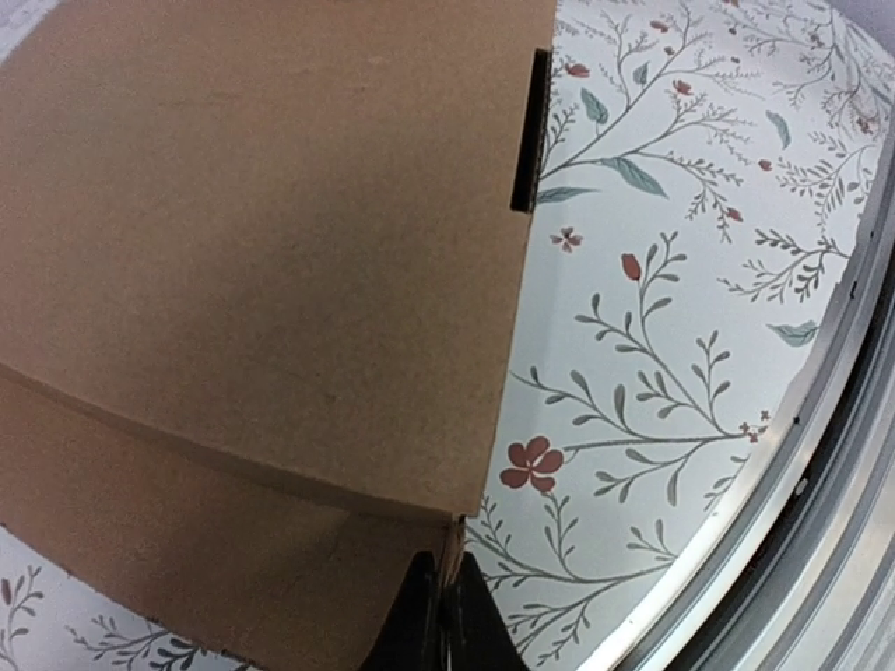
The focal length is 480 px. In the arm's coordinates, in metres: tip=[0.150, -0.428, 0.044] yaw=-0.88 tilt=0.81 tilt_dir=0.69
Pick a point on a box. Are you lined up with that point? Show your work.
Box: pixel (262, 250)
Where the gripper would land if it went straight down: (444, 555)
Offset right in the picture ≈ -0.041 m
Offset up in the picture ≈ 0.068 m
Picture right, in the arm's axes = (cos(yaw), sin(yaw)) = (cos(-0.88), sin(-0.88)) = (0.637, -0.771)
Picture up, in the arm's axes = (-sin(yaw), cos(yaw)) = (0.771, 0.637)
Move = offset right × picture right + offset up × picture up = -0.041 × (0.637, -0.771) + 0.068 × (0.771, 0.637) = (0.026, 0.075) m
New position = tip + move = (0.150, -0.428) + (0.026, 0.075) = (0.176, -0.353) m
Length of the move = √(0.026² + 0.075²) = 0.079 m
Lined up (within 0.02 m)? 0.079 ≥ 0.02, so no
